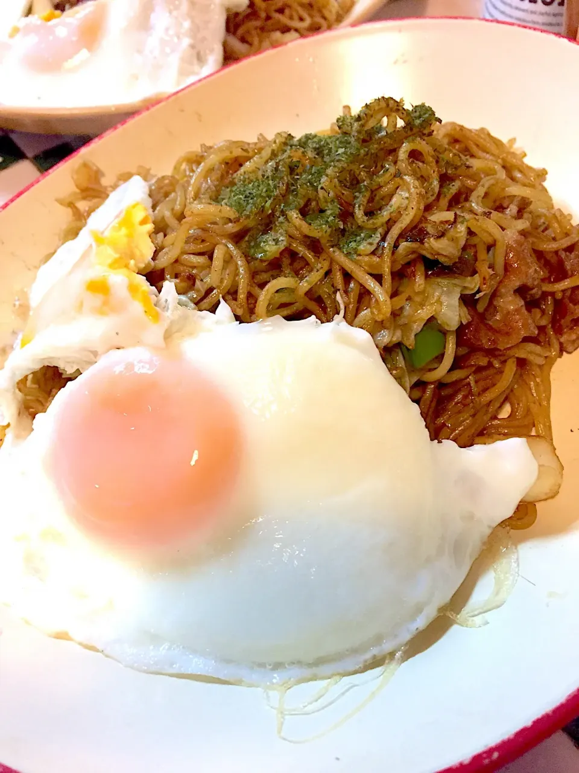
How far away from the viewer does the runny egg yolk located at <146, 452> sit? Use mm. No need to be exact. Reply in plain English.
I'd say 169 mm.
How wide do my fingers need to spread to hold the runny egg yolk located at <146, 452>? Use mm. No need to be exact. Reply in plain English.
That'd be about 38 mm.
